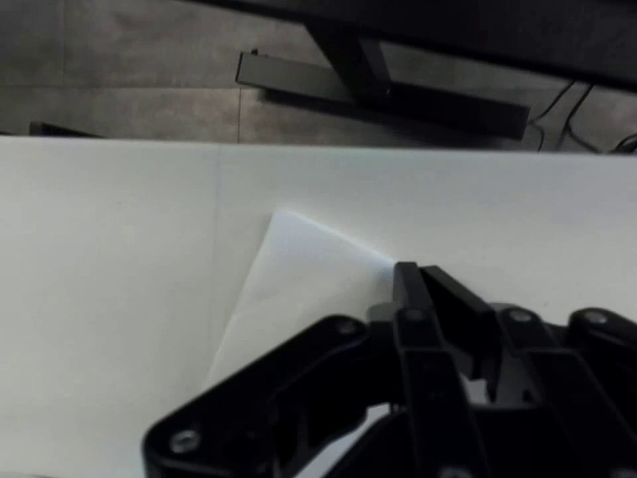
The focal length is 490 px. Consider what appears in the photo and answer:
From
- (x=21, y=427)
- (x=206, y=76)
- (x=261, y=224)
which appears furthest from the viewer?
(x=206, y=76)

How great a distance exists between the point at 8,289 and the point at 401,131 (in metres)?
1.021

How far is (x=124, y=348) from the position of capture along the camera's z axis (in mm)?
207

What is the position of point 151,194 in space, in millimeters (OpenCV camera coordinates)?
(-68, -18, 202)

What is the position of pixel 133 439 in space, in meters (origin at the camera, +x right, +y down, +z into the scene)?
(-0.078, 0.085, 0.208)

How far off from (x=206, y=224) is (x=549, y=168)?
0.420 ft

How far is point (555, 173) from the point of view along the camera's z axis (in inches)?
5.93

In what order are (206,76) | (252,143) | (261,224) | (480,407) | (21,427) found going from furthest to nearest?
(206,76) → (252,143) → (21,427) → (261,224) → (480,407)

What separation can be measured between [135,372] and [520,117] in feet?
3.414

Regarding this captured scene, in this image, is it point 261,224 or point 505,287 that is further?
point 261,224

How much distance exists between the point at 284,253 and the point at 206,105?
1.080 meters

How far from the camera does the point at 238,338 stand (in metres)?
0.199

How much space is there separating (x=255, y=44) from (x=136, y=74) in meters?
0.309

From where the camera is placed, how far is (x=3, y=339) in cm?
22.0

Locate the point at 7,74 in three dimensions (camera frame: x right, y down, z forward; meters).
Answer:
(-0.812, -0.430, 1.300)

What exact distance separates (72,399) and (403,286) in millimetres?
157

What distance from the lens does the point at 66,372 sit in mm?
213

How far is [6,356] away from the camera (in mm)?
220

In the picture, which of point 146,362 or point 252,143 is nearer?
point 146,362

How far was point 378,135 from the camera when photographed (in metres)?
1.151

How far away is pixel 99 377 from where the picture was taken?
21.0cm

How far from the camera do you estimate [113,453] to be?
0.687ft

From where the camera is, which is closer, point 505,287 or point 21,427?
point 505,287
